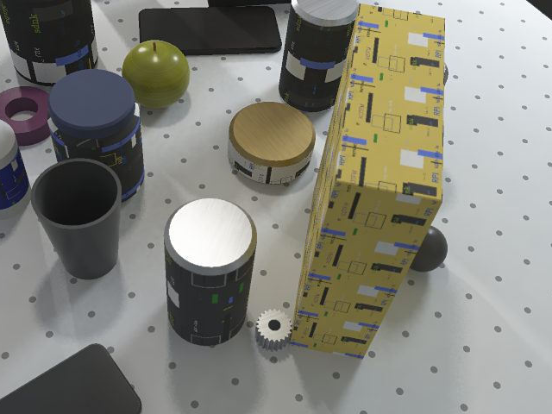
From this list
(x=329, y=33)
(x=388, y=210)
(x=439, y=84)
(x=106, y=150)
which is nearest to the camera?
(x=388, y=210)

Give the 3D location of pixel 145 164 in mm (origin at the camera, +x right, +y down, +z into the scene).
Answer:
(-128, -42, 660)

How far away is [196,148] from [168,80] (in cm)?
7.2

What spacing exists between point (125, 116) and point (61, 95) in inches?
2.25

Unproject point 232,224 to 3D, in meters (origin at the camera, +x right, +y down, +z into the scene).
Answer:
(-0.031, 0.013, 0.481)

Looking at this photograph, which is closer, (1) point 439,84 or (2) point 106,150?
(1) point 439,84

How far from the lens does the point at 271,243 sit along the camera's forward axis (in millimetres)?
621

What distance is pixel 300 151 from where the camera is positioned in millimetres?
644

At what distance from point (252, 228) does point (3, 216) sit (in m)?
0.26

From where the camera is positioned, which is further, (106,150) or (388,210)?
(106,150)

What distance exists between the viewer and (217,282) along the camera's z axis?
0.47m

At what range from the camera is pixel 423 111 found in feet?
1.40

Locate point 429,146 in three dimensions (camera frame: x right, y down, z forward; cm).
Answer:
(9.2, -3.6, 41.1)

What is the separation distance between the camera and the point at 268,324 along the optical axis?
21.95 inches

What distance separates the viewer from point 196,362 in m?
0.55

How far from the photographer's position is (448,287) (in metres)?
0.61

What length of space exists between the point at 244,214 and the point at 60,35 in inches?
12.00

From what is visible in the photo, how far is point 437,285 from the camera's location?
24.14 inches

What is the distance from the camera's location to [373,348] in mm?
570

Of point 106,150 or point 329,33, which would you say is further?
point 329,33

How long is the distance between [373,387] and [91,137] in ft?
1.00

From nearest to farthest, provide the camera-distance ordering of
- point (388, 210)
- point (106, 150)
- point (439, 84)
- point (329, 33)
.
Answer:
point (388, 210) < point (439, 84) < point (106, 150) < point (329, 33)

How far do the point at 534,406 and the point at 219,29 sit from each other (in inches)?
19.94
